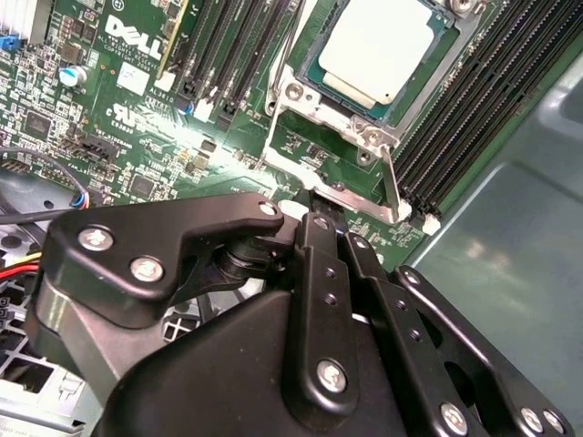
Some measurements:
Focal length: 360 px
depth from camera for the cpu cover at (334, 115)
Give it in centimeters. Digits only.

18.1

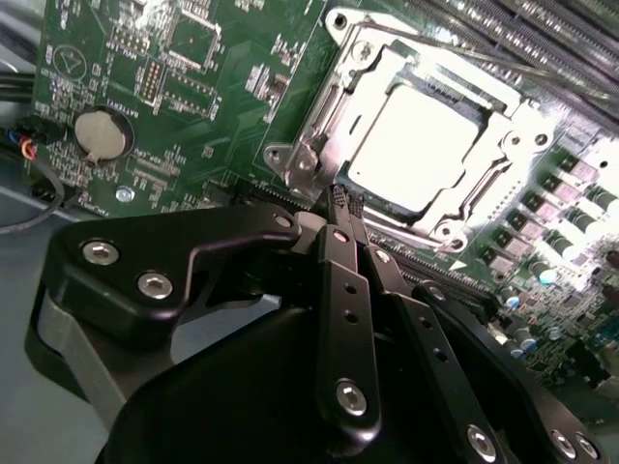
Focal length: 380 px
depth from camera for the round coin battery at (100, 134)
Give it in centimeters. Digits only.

15.1

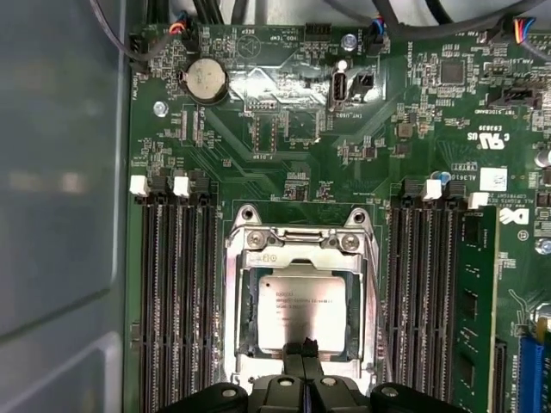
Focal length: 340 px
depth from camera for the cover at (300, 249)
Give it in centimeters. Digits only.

16.6

